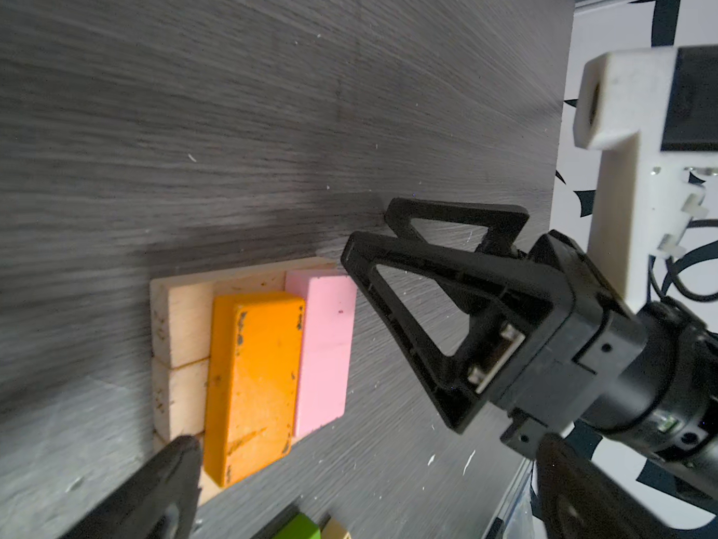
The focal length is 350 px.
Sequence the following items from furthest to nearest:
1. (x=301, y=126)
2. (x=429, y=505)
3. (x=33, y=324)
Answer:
(x=429, y=505), (x=301, y=126), (x=33, y=324)

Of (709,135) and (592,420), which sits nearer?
(709,135)

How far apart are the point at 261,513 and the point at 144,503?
0.112 m

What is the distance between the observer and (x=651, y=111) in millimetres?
116

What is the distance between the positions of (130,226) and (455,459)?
0.368 metres

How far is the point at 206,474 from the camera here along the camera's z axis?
4.97 inches

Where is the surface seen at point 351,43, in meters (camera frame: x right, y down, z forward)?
(-0.004, -0.104, 0.168)

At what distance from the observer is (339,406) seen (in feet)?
0.520

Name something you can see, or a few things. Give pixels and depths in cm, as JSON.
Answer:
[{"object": "tan bars", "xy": [183, 327], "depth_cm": 11.2}]

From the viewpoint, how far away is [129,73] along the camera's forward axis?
102 mm

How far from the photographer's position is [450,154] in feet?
0.868

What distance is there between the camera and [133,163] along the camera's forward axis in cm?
10.7

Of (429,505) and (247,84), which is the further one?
(429,505)

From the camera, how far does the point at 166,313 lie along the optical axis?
110 mm

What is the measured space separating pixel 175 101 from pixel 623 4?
694 millimetres

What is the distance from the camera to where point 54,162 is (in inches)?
3.65

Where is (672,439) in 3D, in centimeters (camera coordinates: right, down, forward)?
(12.6, 6.4, 14.0)

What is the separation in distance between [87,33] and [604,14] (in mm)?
704
